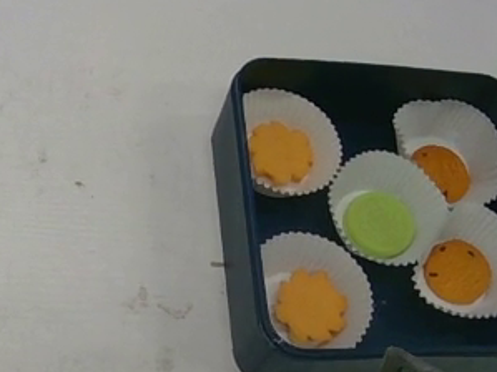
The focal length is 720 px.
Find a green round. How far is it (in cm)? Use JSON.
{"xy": [378, 223], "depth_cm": 44.9}
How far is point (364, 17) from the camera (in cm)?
53.3
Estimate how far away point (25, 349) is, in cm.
38.6
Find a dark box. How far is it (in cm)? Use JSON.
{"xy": [486, 351], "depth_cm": 37.0}
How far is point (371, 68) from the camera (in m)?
0.438
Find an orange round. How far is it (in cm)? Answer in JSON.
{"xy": [436, 160], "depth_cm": 47.9}
